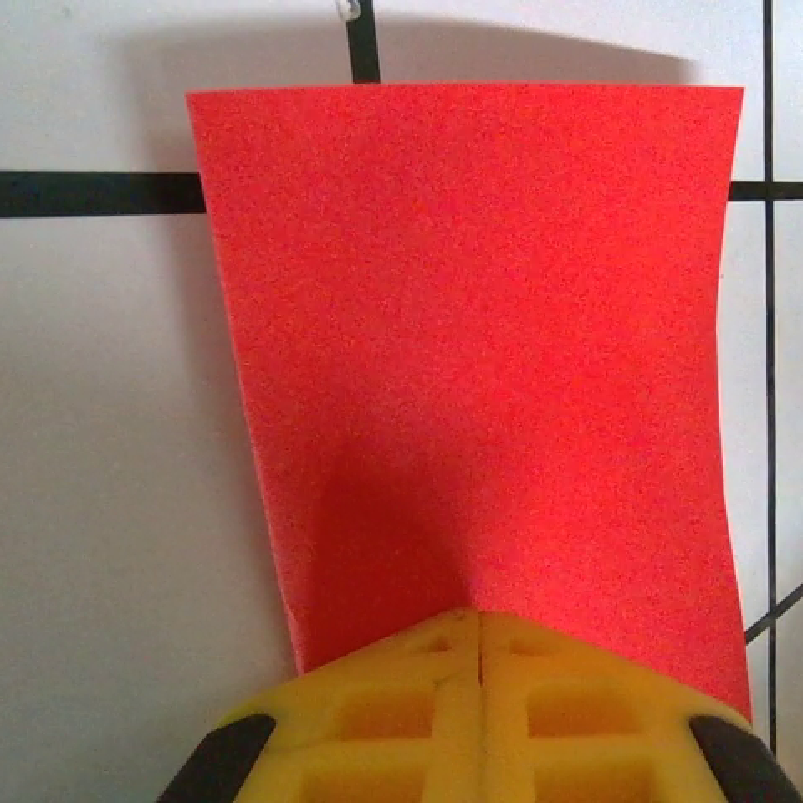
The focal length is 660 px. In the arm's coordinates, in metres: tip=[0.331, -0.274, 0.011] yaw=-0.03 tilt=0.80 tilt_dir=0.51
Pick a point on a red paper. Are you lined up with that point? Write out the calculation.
Red paper: pixel (465, 337)
Spot straight below the gripper: (462, 641)
Gap right in the image ≈ -0.004 m
Gap up in the image ≈ 0.044 m
Image right, in the arm's axes = (cos(yaw), sin(yaw)) = (cos(-0.03), sin(-0.03)) = (1.000, -0.030)
Image up, in the arm's axes = (-sin(yaw), cos(yaw)) = (0.030, 1.000)
Move = gap right · image right + gap up · image up = -0.004 · (1.000, -0.030) + 0.044 · (0.030, 1.000) = (-0.003, 0.044) m
Goal = tip + move = (0.331, -0.274) + (-0.003, 0.044) = (0.328, -0.230) m
Distance to move = √((-0.003)² + 0.044²) = 0.044 m
Lined up (within 0.02 m)? 0.044 ≥ 0.02, so no
